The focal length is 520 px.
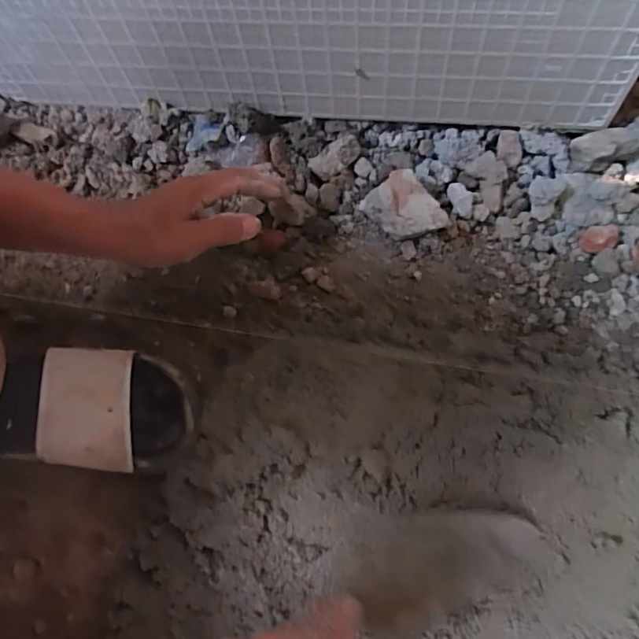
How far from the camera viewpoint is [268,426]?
44.4 centimetres

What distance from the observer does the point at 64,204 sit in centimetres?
36.1

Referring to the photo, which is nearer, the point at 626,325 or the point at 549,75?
the point at 549,75

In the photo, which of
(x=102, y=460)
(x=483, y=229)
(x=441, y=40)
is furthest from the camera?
(x=483, y=229)

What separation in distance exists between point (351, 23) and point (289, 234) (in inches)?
7.25

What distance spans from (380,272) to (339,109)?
0.159 m

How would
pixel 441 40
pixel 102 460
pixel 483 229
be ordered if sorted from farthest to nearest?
1. pixel 483 229
2. pixel 102 460
3. pixel 441 40

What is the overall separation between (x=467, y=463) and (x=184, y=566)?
0.257m

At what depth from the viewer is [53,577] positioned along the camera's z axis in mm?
468

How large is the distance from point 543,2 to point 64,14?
15.03 inches

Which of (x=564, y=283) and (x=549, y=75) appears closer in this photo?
(x=549, y=75)

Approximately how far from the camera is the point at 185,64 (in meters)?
0.467

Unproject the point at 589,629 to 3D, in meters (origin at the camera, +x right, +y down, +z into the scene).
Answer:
(0.214, 0.245, 0.411)

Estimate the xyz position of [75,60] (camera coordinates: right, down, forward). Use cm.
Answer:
(-22.6, -24.0, 48.2)

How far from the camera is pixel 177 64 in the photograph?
1.541 ft

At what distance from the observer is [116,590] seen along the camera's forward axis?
43.5cm

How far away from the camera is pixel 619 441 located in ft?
1.440

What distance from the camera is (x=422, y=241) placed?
48.4cm

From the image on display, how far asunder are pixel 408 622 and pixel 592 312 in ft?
1.046

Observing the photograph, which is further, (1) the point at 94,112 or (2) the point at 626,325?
(1) the point at 94,112

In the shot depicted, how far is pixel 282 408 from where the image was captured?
0.454 metres

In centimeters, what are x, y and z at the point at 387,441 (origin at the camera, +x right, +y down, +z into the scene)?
(5.9, 10.6, 45.1)

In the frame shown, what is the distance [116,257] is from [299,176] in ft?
0.639
